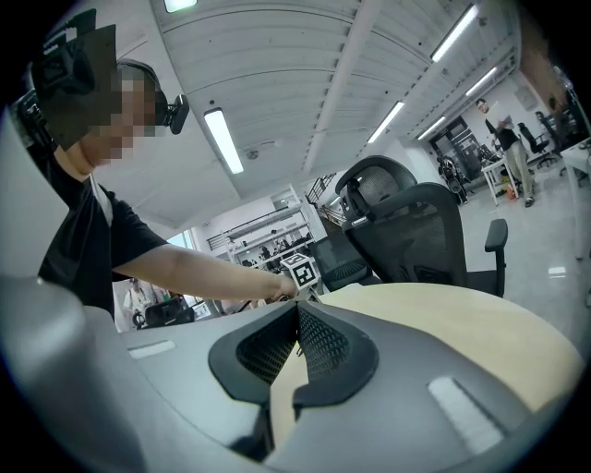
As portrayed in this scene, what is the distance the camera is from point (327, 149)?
311.2cm

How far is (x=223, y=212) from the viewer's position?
11.066ft

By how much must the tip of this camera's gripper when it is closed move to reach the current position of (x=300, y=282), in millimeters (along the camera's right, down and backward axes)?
(16, 78, -242)

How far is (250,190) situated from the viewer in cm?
350.9

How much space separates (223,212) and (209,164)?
1.548m

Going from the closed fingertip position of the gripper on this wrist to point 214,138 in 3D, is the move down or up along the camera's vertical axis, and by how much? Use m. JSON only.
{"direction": "up", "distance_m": 1.143}

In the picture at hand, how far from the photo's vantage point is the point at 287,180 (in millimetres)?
3664

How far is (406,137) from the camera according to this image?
3.076 m

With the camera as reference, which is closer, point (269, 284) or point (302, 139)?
point (269, 284)

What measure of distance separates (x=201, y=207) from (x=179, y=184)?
112.4 centimetres

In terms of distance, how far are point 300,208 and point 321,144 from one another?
5.093 ft

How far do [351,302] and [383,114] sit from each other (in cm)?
393.7

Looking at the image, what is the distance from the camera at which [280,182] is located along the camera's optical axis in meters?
3.639

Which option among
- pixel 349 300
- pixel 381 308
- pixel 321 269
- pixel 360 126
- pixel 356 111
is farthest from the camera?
pixel 360 126

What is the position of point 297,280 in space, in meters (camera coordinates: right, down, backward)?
(0.002, 0.125, -0.347)

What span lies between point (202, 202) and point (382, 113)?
4.735m

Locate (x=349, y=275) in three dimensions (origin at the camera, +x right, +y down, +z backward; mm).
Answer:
(501, 422, -1251)

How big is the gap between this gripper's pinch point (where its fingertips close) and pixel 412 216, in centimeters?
39.0

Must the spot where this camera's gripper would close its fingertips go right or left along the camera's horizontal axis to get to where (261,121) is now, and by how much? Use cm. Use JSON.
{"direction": "left", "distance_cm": 52.2}

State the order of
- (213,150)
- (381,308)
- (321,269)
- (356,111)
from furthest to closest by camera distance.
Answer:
(356,111) > (213,150) > (321,269) > (381,308)

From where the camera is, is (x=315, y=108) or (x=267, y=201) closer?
(x=315, y=108)

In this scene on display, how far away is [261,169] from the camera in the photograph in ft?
9.626

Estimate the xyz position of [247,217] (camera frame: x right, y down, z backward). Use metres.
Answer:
(-1.878, -0.542, -5.125)

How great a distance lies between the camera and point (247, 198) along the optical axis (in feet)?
11.429

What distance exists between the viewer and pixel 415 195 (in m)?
0.260

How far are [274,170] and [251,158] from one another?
1.313 meters
